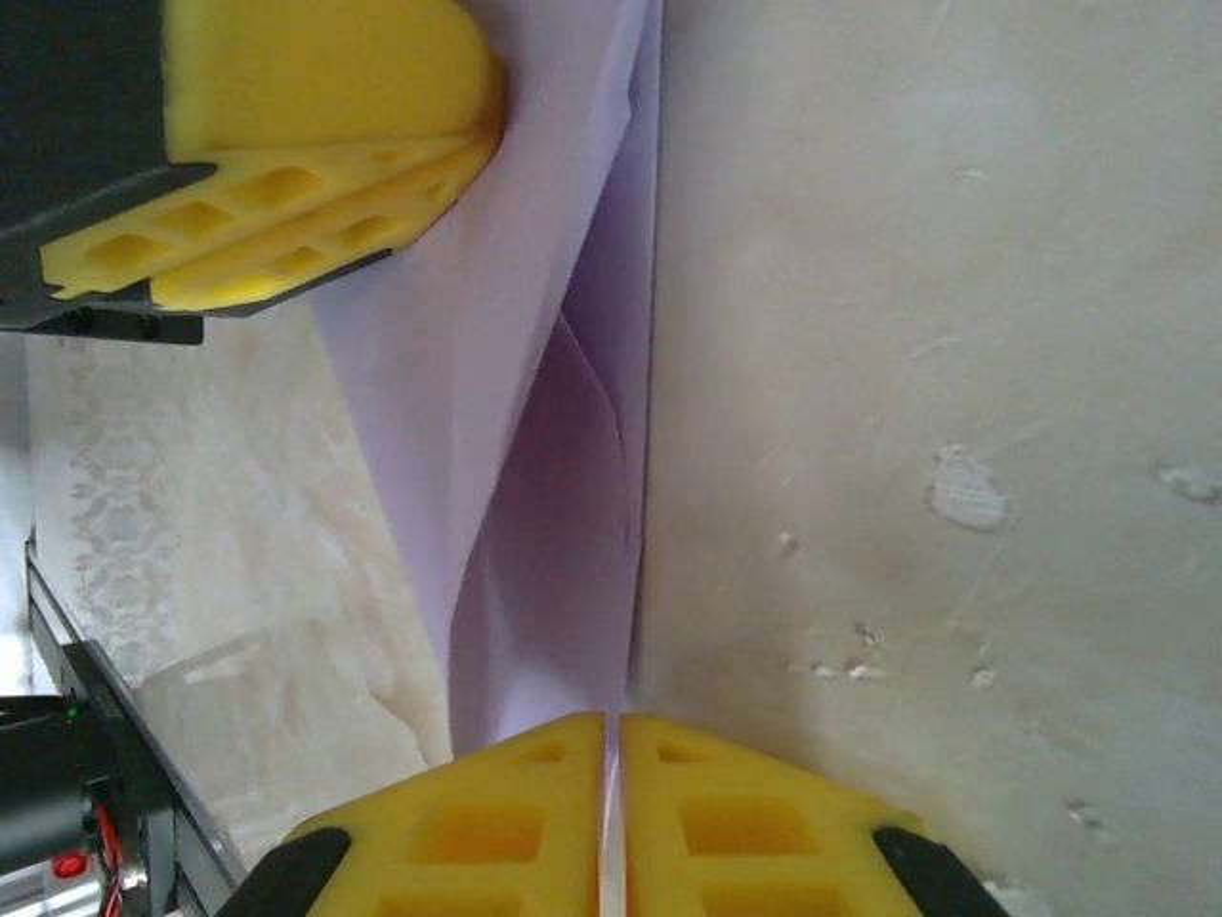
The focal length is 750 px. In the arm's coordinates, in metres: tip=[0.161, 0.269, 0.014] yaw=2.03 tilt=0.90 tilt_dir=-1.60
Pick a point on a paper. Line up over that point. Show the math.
Paper: pixel (499, 402)
Going straight down, the gripper lands at: (653, 735)
Offset right in the picture ≈ -0.032 m
Offset up in the picture ≈ 0.044 m
Picture right, in the arm's axes = (cos(yaw), sin(yaw)) = (cos(2.03), sin(2.03)) = (-0.443, 0.896)
Picture up, in the arm's axes = (-sin(yaw), cos(yaw)) = (-0.896, -0.443)
Move = offset right × picture right + offset up × picture up = -0.032 × (-0.443, 0.896) + 0.044 × (-0.896, -0.443) = (-0.025, -0.048) m
New position = tip + move = (0.161, 0.269) + (-0.025, -0.048) = (0.136, 0.221) m
Length of the move = √((-0.025)² + (-0.048)²) = 0.054 m
Lined up already (within 0.02 m)? 0.054 ≥ 0.02, so no
